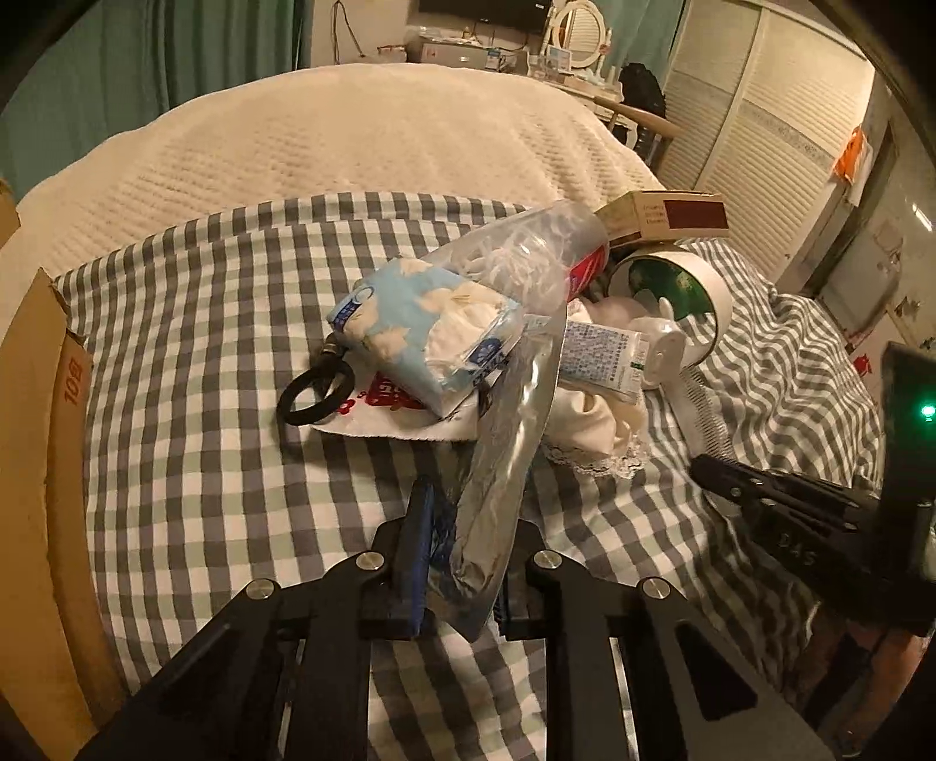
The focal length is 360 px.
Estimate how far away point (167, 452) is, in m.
0.119
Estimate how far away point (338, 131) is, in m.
0.227
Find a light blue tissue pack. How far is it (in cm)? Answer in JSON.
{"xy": [433, 328], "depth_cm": 12.8}
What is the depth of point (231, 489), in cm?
11.8
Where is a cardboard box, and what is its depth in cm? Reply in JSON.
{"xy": [642, 218], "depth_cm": 16.4}
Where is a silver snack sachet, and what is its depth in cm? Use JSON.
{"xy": [472, 542], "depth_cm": 8.2}
